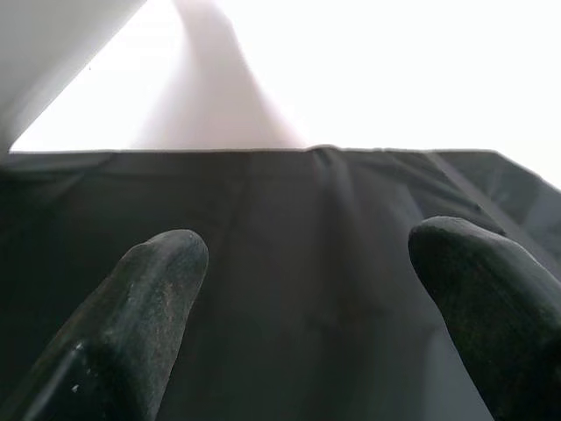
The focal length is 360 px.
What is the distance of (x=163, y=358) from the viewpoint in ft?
0.24

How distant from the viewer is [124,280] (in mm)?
67

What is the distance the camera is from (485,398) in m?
0.07

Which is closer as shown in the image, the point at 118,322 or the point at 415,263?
the point at 118,322

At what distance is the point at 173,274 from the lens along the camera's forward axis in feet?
0.25

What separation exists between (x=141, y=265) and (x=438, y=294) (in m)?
0.07

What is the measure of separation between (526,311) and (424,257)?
0.03 m

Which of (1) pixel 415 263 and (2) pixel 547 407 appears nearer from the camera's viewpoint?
(2) pixel 547 407

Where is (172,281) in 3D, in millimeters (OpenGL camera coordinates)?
(-24, -16, -77)

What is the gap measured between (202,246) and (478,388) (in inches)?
2.90

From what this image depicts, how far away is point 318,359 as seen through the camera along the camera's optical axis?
7.81 inches

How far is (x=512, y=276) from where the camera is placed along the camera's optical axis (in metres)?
0.07

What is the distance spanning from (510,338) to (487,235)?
0.02 metres

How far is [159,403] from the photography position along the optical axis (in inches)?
2.85

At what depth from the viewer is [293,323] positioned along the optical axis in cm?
22.4

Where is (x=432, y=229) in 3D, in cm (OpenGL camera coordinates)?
(3.9, -0.6, -9.0)

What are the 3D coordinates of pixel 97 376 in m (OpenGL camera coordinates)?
(-0.029, -0.027, -0.055)

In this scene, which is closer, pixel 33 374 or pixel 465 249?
pixel 33 374

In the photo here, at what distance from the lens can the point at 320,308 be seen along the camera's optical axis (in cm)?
23.9
